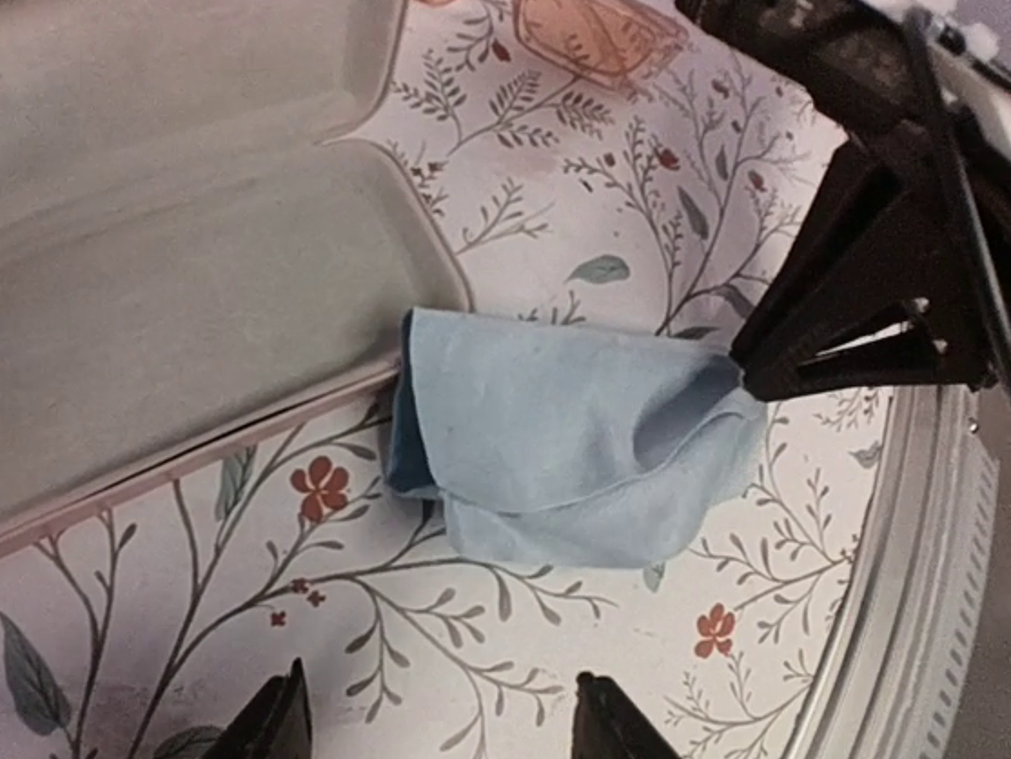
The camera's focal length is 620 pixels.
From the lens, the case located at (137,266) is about 14.6 centimeters away.
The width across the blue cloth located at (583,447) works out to 6.5 centimeters.
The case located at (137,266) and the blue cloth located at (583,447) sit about 12.6 centimeters from each other.
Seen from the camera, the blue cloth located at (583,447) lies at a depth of 15.9 centimeters.
